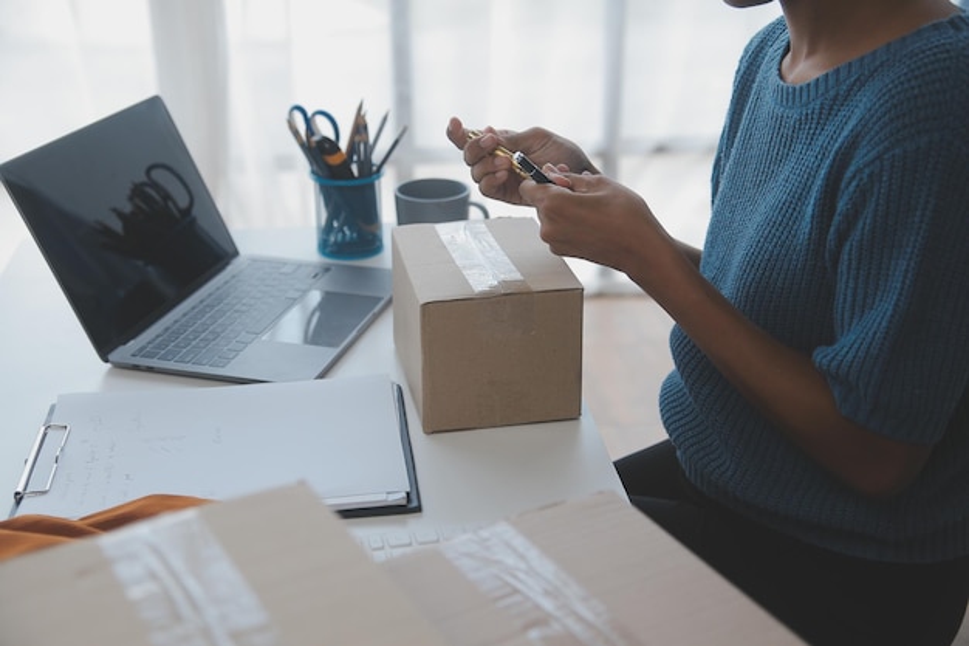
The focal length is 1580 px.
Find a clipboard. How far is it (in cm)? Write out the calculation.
Position in the image: (225, 446)
Edges: (27, 459), (407, 437)
Span in pixels = √((407 − 27)² + (459 − 437)²) = 381 px
Physical span ≈ 31.1 cm
Depth = focal length × physical span ÷ span in pixels = 1580 × 31.1 ÷ 381 = 129.0 cm
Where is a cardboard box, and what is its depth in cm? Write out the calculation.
Position in the image: (486, 324)
Edges: (438, 225), (533, 422)
Span in pixels = √((533 − 438)² + (422 − 225)²) = 219 px
Physical span ≈ 18.1 cm
Depth = focal length × physical span ÷ span in pixels = 1580 × 18.1 ÷ 219 = 130.6 cm
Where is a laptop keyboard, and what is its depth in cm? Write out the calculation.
Position in the image: (231, 315)
Edges: (146, 358), (313, 267)
Span in pixels = √((313 − 146)² + (358 − 267)²) = 190 px
Physical span ≈ 18.3 cm
Depth = focal length × physical span ÷ span in pixels = 1580 × 18.3 ÷ 190 = 152.2 cm
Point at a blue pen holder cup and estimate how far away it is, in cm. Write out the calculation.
Position in the image: (349, 217)
Edges: (344, 180), (352, 259)
Span in pixels = √((352 − 344)² + (259 − 180)²) = 79 px
Physical span ≈ 8.4 cm
Depth = focal length × physical span ÷ span in pixels = 1580 × 8.4 ÷ 79 = 168.0 cm
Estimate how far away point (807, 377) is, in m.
1.220
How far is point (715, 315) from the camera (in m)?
1.245
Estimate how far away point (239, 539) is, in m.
0.921
